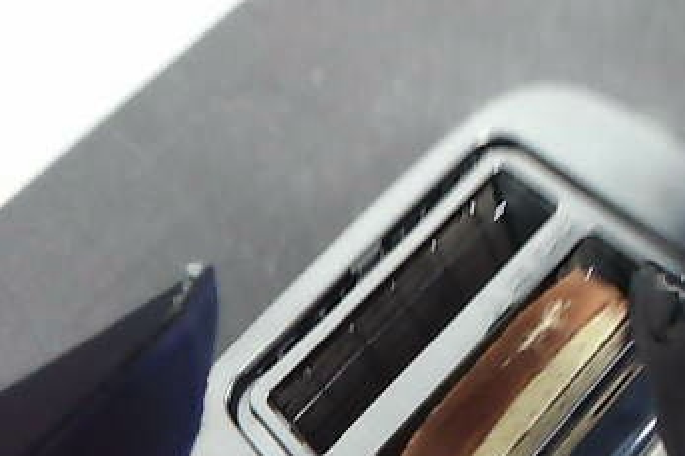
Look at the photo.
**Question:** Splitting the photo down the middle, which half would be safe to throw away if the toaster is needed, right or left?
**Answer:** left

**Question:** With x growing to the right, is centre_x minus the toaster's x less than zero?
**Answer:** yes

